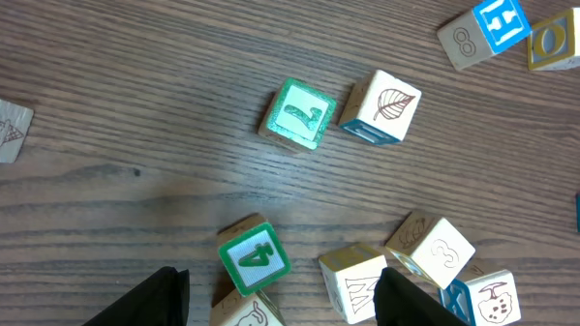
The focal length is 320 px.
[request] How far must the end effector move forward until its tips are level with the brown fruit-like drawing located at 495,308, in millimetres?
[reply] approx. 60 mm
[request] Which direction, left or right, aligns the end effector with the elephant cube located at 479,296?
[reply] right
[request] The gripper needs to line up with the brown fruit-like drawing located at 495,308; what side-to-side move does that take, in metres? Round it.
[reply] 0.13 m right
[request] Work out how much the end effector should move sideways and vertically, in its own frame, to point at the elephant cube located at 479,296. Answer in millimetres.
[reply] 122 mm right; 71 mm down
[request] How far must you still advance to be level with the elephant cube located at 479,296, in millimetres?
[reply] approx. 61 mm
